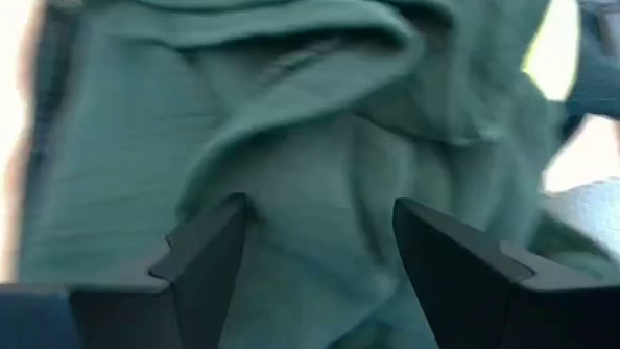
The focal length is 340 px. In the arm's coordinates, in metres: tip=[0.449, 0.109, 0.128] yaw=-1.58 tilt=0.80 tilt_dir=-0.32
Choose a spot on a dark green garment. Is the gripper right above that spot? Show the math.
Dark green garment: at (316, 161)
Spot straight below the gripper: (316, 219)
Offset right in the picture: about -0.002 m
Offset up in the picture: about 0.017 m
Picture right, in the arm's axes = (cos(yaw), sin(yaw)) = (cos(-1.58), sin(-1.58)) = (-0.009, -1.000)
Picture up, in the arm's axes = (-sin(yaw), cos(yaw)) = (1.000, -0.009)
Move = offset right * picture right + offset up * picture up = -0.002 * (-0.009, -1.000) + 0.017 * (1.000, -0.009) = (0.017, 0.002) m
Target = tip + move = (0.449, 0.109) + (0.017, 0.002) = (0.466, 0.111) m
Distance to move = sqrt(0.017^2 + 0.002^2) = 0.017 m
Lined up (within 0.02 m)? 0.017 < 0.02, so yes
